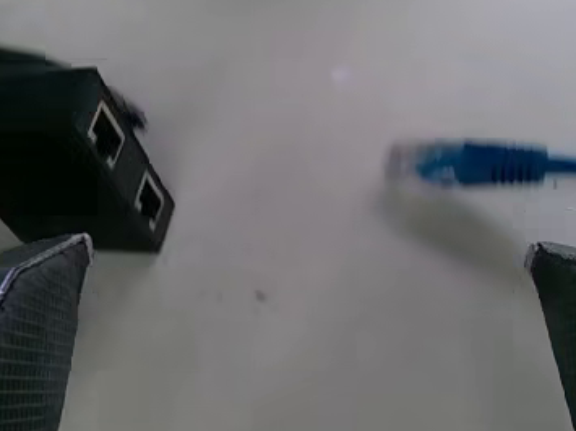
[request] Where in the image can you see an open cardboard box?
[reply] not found
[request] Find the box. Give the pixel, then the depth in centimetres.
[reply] (51, 151), 14.6cm
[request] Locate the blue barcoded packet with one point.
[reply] no blue barcoded packet visible
